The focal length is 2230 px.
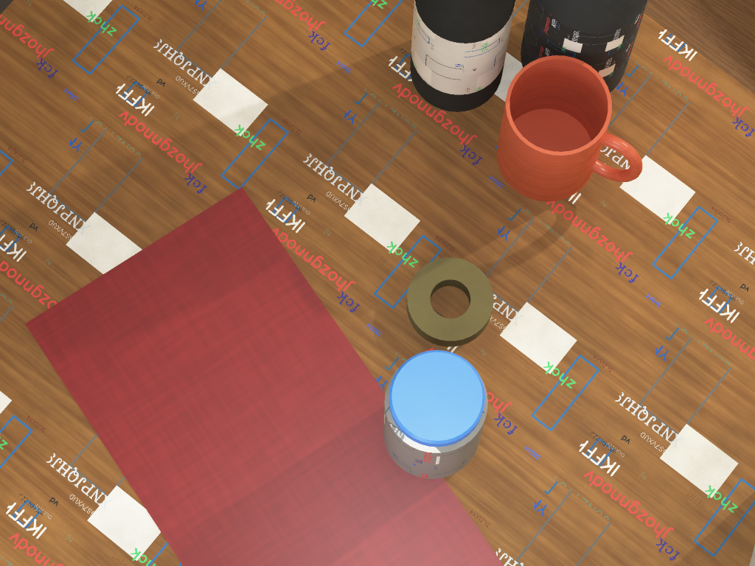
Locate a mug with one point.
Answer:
(558,121)

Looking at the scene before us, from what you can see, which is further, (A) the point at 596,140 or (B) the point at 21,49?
(B) the point at 21,49

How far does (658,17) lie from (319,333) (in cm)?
102.7

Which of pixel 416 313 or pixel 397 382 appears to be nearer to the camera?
pixel 397 382

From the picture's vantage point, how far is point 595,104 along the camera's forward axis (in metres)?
1.75

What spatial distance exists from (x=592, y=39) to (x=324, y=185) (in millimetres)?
259

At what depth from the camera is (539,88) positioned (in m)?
1.77

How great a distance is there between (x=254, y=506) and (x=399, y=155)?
31.0 cm

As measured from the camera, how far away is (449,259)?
1.77 meters

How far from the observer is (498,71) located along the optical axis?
1.77 meters

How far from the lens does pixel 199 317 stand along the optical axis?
177.0cm

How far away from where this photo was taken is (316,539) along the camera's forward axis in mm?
1723

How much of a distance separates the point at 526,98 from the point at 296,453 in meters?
0.34

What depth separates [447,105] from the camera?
1807mm

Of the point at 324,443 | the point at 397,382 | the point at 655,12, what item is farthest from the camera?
the point at 655,12

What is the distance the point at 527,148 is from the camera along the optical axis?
169.8 cm

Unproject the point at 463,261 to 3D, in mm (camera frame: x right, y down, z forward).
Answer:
(68, -17, 1766)

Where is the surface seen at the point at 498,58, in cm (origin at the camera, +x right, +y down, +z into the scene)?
(9.4, -17.5, 174.0)
